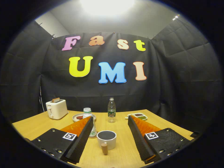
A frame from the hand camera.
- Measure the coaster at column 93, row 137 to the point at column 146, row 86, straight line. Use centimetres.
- roughly 83.9 cm
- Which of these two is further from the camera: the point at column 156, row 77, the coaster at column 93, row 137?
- My answer is the point at column 156, row 77.
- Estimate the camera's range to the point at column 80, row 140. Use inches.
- I'd say 2.3 in.
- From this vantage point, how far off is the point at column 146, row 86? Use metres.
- The camera is 0.876 m from the point at column 146, row 86.
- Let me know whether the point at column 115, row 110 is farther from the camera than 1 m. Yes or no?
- No.
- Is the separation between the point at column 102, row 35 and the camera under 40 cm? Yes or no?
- No.
